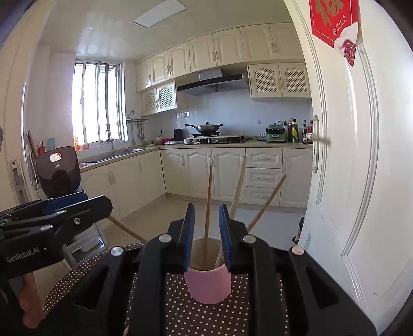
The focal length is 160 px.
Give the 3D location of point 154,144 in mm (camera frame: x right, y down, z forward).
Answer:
(-800, -389, 2415)

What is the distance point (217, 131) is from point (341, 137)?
1853 millimetres

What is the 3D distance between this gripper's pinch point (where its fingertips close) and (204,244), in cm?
13.6

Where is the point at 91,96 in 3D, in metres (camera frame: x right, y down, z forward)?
(-1.583, -1.005, 1.616)

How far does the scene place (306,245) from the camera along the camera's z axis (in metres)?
0.576

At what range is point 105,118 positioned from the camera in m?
1.888

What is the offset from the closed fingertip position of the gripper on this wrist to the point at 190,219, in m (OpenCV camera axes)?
(-0.011, -0.003, -0.028)

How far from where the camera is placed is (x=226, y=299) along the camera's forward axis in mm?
208

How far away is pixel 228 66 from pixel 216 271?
77.62 inches

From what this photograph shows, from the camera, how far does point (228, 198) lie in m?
1.844

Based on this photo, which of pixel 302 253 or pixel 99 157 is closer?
pixel 302 253

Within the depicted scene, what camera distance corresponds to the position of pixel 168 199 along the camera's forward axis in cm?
217.8

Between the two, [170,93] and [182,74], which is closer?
[182,74]

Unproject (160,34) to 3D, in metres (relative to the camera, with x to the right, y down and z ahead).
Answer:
(-0.572, -1.686, 1.422)

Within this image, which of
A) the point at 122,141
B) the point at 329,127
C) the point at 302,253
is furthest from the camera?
the point at 122,141

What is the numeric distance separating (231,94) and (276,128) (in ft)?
2.667

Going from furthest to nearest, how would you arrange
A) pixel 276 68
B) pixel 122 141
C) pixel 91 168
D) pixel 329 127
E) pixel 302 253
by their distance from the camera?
pixel 122 141
pixel 276 68
pixel 91 168
pixel 329 127
pixel 302 253

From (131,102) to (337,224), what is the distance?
2.727 metres

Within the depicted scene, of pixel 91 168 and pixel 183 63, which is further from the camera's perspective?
pixel 183 63

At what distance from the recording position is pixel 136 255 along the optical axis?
70mm

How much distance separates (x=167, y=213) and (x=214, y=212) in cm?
55.2

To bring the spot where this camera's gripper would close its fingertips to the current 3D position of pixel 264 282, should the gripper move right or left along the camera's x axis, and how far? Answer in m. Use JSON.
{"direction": "right", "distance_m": 0.022}

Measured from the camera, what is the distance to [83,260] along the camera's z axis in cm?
61.8

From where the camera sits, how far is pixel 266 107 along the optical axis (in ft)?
5.935

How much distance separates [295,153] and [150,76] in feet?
7.404

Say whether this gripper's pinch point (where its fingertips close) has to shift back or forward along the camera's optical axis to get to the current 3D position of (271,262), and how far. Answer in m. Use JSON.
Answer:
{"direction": "back", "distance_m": 0.070}

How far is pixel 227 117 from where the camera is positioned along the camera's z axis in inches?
81.72
